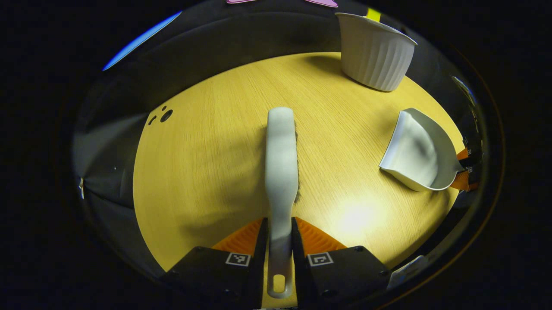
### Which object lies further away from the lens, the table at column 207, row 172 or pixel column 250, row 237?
The table at column 207, row 172.

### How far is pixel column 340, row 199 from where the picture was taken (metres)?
0.174 m.

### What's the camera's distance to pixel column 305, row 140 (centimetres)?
22.4 cm.

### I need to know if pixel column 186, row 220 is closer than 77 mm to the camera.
No.

